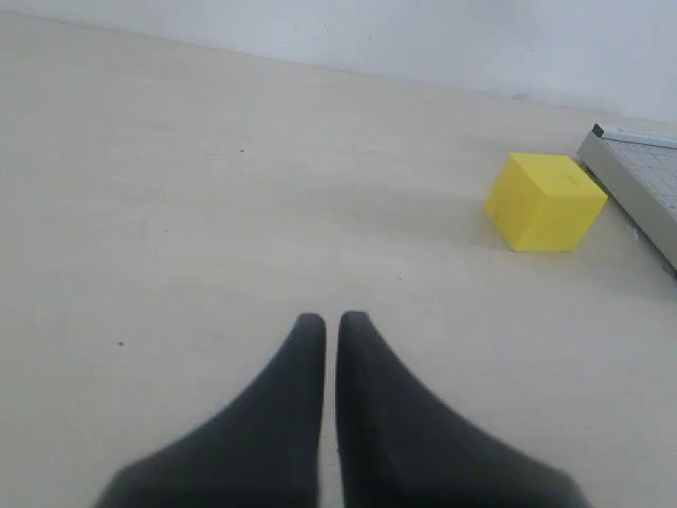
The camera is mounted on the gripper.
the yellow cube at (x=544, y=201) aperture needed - 83 mm.
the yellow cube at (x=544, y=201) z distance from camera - 411 mm.
